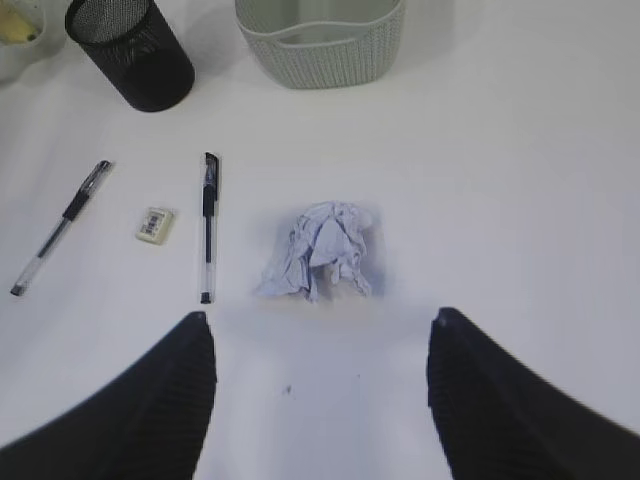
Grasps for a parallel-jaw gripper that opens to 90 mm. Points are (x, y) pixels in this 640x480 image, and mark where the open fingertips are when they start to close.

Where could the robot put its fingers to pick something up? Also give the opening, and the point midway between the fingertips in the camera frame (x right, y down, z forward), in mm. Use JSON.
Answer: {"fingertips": [[279, 250], [375, 253]], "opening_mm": 82, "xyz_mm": [4, 26, 410]}

